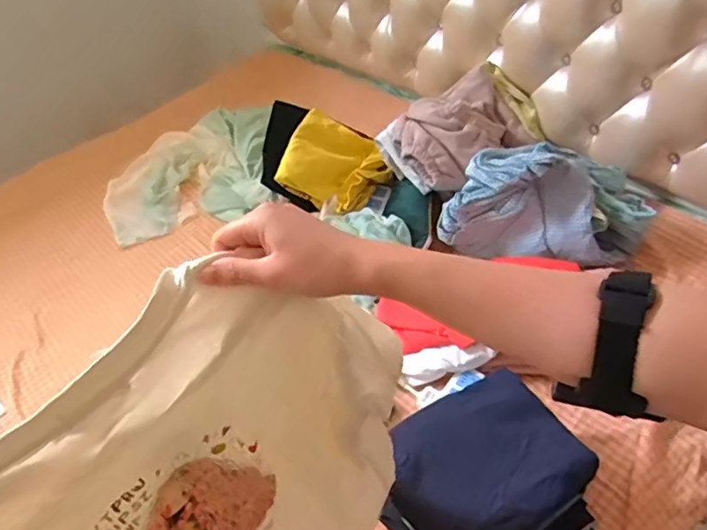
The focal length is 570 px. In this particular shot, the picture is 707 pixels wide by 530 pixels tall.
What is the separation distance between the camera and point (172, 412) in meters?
0.380

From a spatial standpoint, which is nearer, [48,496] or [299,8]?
[48,496]

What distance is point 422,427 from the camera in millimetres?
792

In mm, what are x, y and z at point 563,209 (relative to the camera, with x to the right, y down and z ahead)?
(412, -110, 1107)

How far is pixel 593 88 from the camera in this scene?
1170mm

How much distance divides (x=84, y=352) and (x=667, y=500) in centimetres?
109.6

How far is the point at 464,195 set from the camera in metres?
1.138

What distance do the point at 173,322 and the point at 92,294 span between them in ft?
3.467

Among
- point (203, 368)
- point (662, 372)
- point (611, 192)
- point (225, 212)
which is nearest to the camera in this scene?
point (662, 372)

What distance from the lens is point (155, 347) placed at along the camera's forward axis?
36.7 cm

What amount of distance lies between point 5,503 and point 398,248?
265 mm

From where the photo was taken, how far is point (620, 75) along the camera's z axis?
112.1 cm

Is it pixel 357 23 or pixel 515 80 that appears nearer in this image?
pixel 515 80

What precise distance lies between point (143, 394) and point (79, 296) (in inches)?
42.32

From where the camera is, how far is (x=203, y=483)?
433 mm

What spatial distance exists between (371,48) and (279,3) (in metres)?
0.382

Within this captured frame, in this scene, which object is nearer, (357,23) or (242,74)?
(357,23)

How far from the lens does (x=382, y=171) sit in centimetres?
135.2

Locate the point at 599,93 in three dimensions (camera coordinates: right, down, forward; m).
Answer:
(0.510, -0.356, 1.172)

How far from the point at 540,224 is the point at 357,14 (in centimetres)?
79.8

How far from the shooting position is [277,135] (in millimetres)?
1344

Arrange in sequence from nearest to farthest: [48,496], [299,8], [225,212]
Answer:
[48,496] < [225,212] < [299,8]

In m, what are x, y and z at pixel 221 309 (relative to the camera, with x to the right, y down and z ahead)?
(-0.089, 0.030, 0.385)
